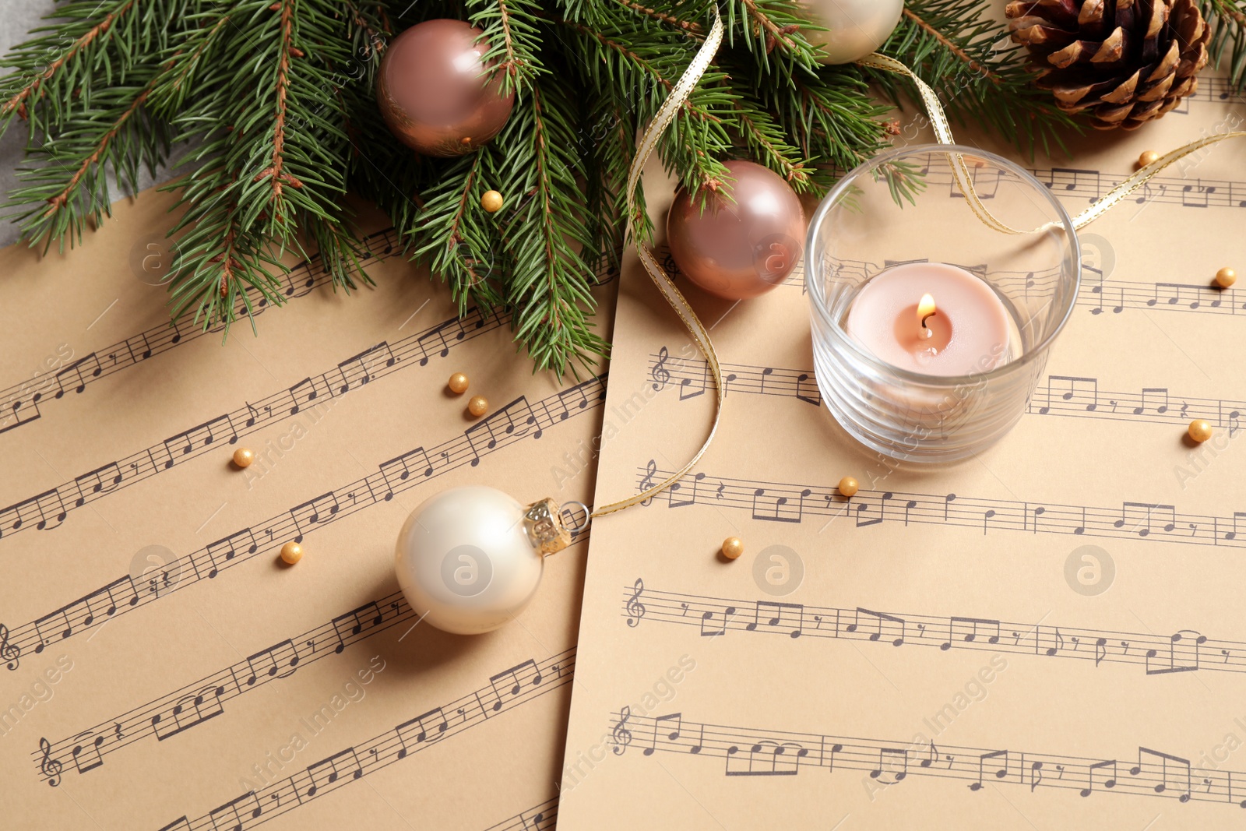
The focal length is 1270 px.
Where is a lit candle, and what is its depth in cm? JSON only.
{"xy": [931, 320], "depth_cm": 31.9}
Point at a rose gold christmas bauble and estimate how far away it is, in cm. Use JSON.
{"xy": [739, 233], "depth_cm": 31.7}
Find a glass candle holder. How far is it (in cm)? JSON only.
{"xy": [955, 237], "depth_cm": 33.5}
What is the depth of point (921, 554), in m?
0.32
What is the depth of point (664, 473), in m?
0.33
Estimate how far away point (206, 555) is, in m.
0.33
